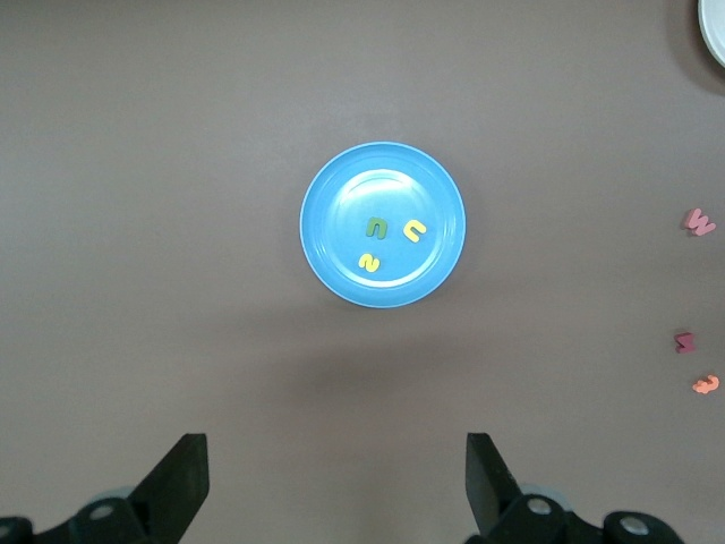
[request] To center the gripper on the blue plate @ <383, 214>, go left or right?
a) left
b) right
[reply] b) right
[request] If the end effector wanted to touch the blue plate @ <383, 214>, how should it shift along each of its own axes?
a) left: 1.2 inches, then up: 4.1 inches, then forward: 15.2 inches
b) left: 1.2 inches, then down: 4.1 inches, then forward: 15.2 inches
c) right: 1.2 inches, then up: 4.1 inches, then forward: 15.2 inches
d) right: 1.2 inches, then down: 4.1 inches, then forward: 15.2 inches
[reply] c) right: 1.2 inches, then up: 4.1 inches, then forward: 15.2 inches
